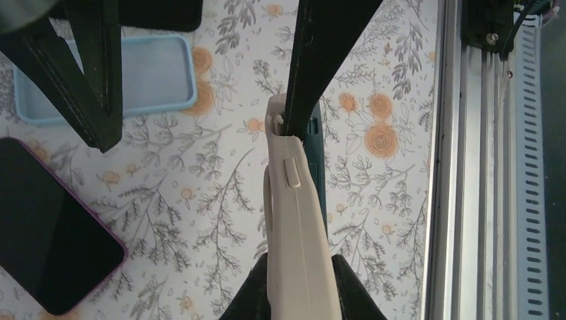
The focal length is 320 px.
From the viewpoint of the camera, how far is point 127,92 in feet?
1.032

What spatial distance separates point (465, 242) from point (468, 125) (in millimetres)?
137

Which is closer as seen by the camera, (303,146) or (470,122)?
(303,146)

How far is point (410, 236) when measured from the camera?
13.30 inches

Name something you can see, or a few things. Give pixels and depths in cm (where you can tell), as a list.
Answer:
- beige phone case [299,229]: 7.4 cm
- aluminium rail [485,200]: 35.9 cm
- empty light blue case [126,73]

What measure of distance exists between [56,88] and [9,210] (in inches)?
8.87

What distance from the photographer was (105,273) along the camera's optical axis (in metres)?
0.275

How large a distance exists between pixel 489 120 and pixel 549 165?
95 mm

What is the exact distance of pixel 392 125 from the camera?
0.359 metres

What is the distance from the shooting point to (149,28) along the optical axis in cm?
33.2

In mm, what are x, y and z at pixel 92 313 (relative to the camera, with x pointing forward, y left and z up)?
(275, 158, -127)

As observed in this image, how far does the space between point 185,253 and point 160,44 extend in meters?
0.207

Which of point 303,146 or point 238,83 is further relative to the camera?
point 238,83

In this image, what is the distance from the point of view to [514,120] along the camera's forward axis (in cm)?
38.6

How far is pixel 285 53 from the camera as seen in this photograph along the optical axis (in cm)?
35.3

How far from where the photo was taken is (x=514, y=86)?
39.7cm

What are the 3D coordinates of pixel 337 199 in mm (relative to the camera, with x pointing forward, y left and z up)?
(331, -56, -40)

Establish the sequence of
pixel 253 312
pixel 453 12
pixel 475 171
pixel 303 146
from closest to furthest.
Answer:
pixel 253 312
pixel 303 146
pixel 475 171
pixel 453 12
